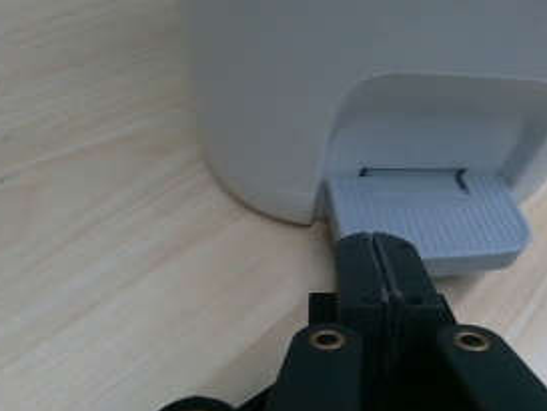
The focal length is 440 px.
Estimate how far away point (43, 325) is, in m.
0.14
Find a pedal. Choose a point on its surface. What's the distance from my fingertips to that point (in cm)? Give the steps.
Where the fingertips would meet: pixel (369, 269), depth ~ 11.4 cm
Pedal: pixel (423, 215), depth ~ 15.2 cm
Ahead = object depth - fingertip depth = 15.2 - 11.4 = 3.8 cm
Right of the fingertips ~ 2.2 cm
Down from the fingertips ~ -1.6 cm
Total distance = sqrt(ahead**2 + right**2 + down**2) = sqrt(3.8**2 + 2.2**2 + (-1.6)**2) = 4.7 cm
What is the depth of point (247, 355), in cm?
14.2
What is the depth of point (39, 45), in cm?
23.1
